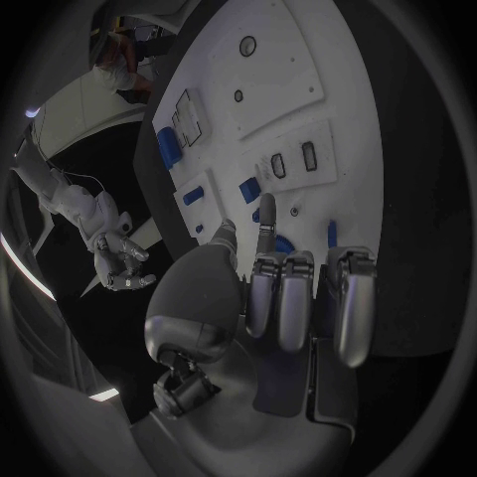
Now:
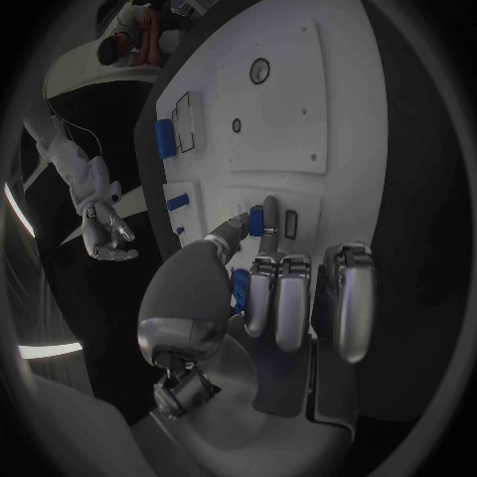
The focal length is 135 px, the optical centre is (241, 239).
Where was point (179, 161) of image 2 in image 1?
[187, 161]
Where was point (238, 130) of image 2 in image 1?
[240, 99]
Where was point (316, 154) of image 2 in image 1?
[312, 86]
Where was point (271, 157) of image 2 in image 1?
[276, 106]
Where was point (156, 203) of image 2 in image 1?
[168, 221]
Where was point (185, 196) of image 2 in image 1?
[199, 188]
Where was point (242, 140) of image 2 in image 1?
[246, 106]
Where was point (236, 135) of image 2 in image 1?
[239, 104]
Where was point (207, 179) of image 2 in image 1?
[218, 161]
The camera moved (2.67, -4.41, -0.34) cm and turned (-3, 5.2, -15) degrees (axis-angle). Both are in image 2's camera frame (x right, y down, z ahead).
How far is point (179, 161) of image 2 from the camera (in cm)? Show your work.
In image 1: (187, 161)
Lens distortion: too large to triangulate
Estimated depth ≈ 23.1 cm
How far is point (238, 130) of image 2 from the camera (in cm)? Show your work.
In image 1: (240, 99)
Lens distortion: too large to triangulate
Estimated depth ≈ 12.4 cm
